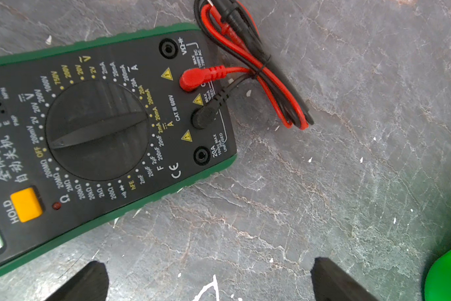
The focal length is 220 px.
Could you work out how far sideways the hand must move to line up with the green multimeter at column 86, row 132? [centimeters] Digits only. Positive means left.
5.7

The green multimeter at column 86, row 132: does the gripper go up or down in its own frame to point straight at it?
up

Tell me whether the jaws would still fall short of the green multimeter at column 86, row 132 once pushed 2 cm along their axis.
Yes.

